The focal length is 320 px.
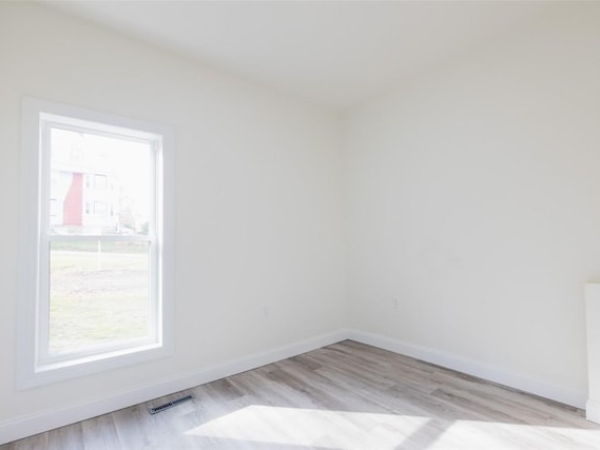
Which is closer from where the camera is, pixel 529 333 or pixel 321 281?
pixel 529 333

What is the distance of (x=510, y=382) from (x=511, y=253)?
1.05 metres

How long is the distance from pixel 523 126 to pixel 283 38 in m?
2.09

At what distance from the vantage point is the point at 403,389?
8.75ft

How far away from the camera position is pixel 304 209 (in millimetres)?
3785

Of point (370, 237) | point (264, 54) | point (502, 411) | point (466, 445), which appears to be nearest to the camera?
point (466, 445)

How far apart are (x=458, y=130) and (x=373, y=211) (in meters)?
1.23

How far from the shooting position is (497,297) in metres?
2.78

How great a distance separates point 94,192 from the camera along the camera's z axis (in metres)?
2.53

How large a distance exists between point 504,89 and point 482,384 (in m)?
2.50

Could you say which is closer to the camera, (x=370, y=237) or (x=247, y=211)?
(x=247, y=211)

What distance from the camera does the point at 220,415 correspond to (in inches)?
91.5

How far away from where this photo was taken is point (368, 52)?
2.91m

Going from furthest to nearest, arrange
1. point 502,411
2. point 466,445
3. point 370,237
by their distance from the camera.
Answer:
point 370,237
point 502,411
point 466,445

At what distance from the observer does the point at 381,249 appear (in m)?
3.76

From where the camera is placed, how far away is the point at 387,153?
370 cm

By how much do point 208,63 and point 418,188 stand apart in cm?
239

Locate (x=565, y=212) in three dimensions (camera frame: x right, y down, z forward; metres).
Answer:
(1.98, -0.09, 2.42)

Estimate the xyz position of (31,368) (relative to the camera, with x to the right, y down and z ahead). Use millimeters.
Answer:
(-1749, 933, 2107)

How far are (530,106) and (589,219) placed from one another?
0.98 metres

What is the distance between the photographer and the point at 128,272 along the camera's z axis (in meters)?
2.68

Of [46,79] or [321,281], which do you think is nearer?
[46,79]

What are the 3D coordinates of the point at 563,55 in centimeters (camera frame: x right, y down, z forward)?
(198, -127, 243)
